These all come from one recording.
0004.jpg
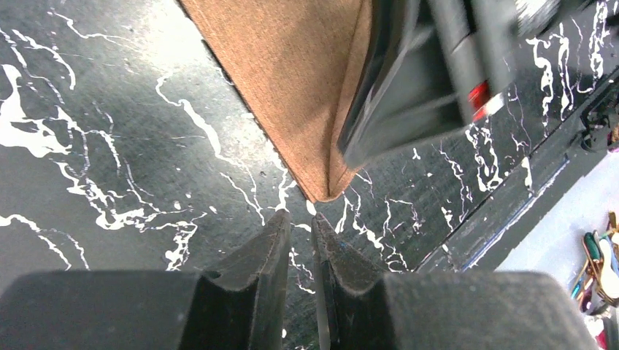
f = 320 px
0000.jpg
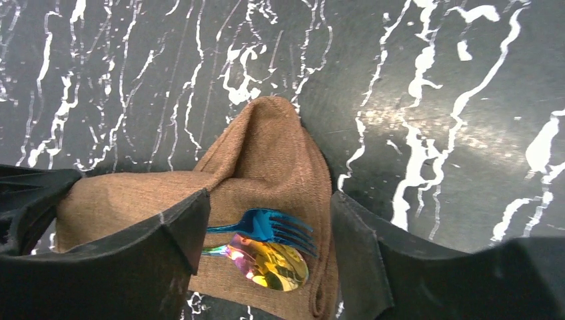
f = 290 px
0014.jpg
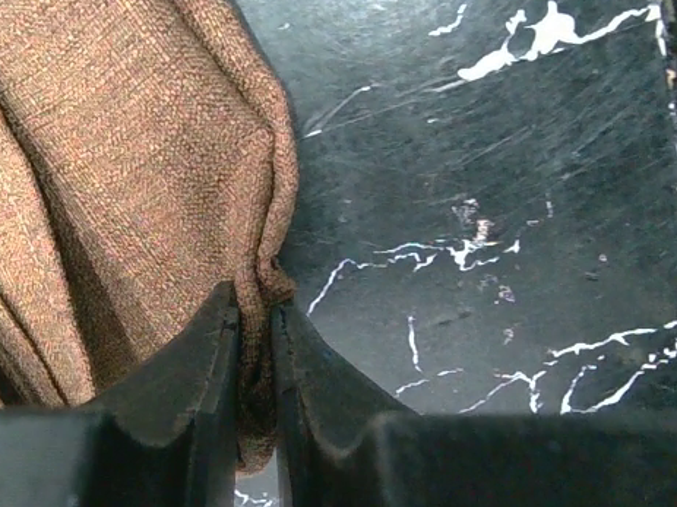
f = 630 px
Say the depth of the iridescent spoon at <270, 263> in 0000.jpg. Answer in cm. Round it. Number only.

18

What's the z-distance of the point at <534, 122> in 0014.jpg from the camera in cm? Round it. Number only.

15

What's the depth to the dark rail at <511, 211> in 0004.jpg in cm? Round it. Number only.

45

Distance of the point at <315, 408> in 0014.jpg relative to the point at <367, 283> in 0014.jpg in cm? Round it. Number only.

8

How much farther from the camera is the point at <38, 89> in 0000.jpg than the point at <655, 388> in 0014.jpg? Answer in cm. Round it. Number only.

11

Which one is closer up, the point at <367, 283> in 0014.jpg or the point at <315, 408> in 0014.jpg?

point at <315, 408> in 0014.jpg

